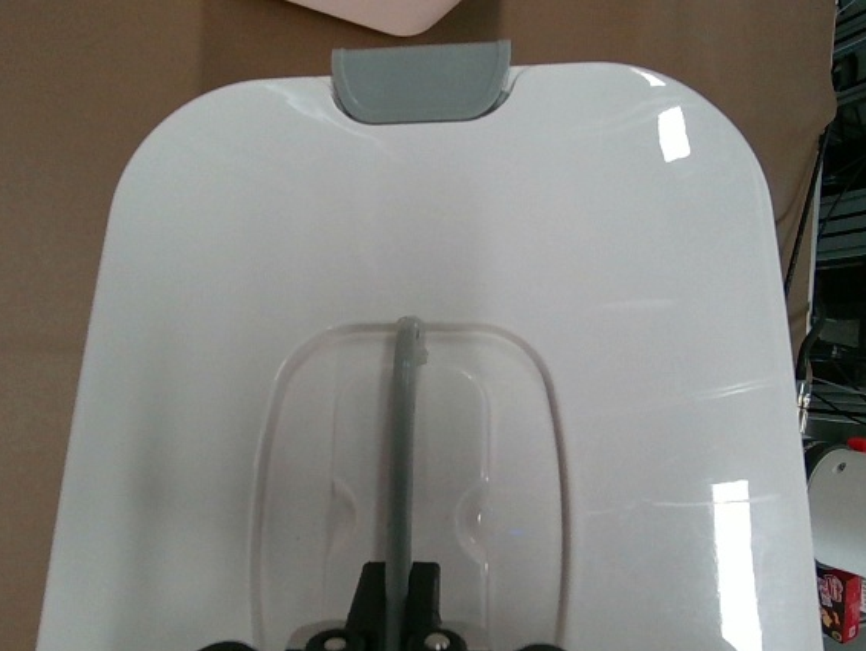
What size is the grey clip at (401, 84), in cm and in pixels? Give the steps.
Actual size: about 5.7 cm
Endpoints: (336, 88), (505, 80)
Apparent size = sqrt((505 - 336)^2 + (88 - 80)^2) = 169 px
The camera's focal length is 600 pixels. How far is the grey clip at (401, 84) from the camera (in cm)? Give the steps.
Distance from the camera = focal length * actual size / apparent size = 600 * 5.7 / 169 = 20.2 cm
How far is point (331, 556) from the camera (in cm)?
17.9
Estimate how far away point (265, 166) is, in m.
0.20
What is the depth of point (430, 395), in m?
0.19
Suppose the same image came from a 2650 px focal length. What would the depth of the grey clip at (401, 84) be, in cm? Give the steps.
Distance from the camera = focal length * actual size / apparent size = 2650 * 5.7 / 169 = 89.4 cm
